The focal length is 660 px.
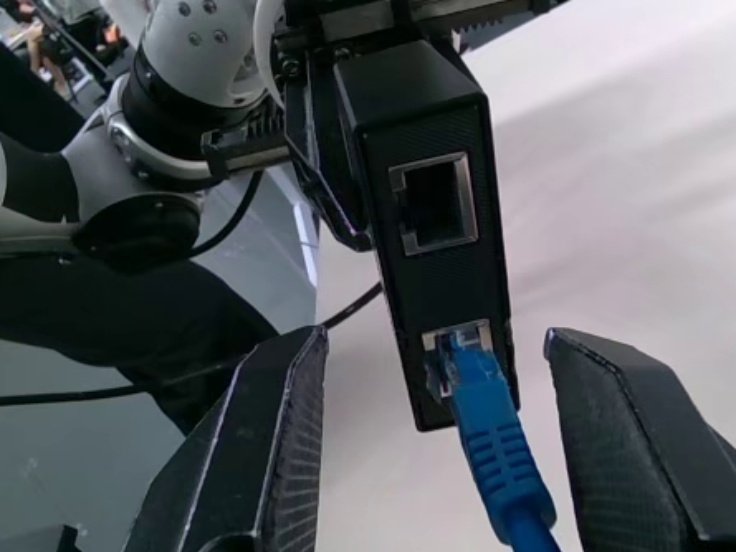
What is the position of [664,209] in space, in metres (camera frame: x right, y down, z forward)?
(0.149, -0.034, 0.325)

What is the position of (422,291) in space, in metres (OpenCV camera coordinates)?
(0.010, 0.003, 0.118)

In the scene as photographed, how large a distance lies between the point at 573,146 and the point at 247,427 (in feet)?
1.26

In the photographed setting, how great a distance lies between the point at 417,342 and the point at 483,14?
0.315 ft

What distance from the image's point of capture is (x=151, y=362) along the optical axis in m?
0.81

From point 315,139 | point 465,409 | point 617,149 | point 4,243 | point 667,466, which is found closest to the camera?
point 667,466

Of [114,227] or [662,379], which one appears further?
[114,227]

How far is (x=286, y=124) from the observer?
0.499 feet

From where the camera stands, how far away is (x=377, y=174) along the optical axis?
10.9cm

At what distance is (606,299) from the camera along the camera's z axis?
30.3 cm

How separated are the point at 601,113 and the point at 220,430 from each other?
40.9 centimetres

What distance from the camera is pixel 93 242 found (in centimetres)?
31.9

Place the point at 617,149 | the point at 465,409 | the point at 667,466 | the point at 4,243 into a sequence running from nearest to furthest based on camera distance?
the point at 667,466, the point at 465,409, the point at 4,243, the point at 617,149

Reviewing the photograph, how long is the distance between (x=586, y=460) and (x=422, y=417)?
5.4 centimetres

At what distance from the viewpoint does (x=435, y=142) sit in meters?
0.11

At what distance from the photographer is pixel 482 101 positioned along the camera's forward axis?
107 millimetres

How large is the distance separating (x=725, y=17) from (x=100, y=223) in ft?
1.32

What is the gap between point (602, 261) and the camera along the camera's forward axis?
322 millimetres

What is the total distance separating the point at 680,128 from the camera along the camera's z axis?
0.36 m

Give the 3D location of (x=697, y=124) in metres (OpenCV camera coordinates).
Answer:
(0.183, -0.084, 0.359)

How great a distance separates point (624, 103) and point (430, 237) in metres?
0.35

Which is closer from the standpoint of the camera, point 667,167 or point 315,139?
point 315,139

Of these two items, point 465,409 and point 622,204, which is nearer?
point 465,409
